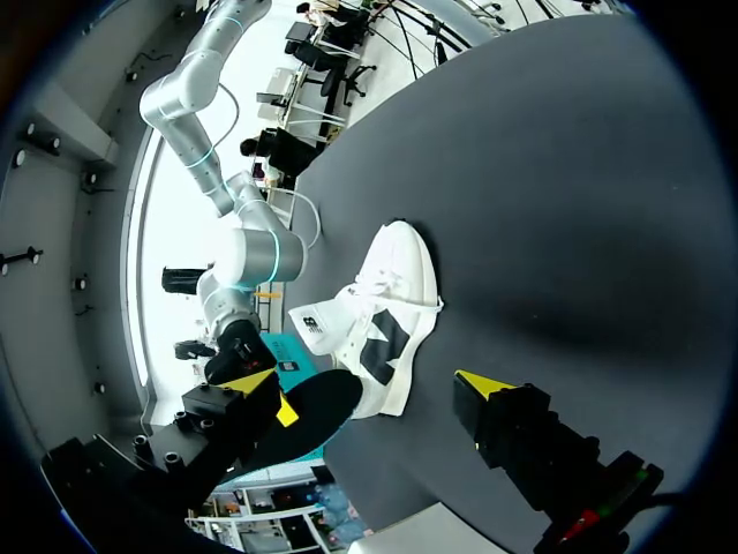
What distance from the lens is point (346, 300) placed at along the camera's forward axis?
0.295 metres

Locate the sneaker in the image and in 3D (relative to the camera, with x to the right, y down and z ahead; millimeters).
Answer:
[390, 306], at (28, 27, 284)

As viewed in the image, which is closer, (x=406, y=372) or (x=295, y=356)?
(x=406, y=372)

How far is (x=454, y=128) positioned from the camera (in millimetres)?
271

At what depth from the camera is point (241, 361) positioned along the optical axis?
0.284 m

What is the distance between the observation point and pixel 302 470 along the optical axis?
7.759 feet

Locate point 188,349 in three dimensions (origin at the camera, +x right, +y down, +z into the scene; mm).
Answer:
(-2024, 748, 2157)

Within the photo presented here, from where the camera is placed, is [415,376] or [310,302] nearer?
[415,376]

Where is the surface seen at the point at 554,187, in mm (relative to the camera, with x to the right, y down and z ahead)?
(177, -90, 166)

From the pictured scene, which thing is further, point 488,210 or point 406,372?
point 406,372

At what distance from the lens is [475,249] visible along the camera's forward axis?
251mm

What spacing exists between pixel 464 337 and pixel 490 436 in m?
0.212

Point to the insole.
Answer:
(309, 411)

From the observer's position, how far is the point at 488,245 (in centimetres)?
23.7

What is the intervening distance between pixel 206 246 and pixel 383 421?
3.202m

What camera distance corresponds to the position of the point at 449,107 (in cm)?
27.7

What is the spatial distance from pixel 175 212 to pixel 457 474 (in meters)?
3.600

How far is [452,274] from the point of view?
279 millimetres

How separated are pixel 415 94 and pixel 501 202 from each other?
0.955ft
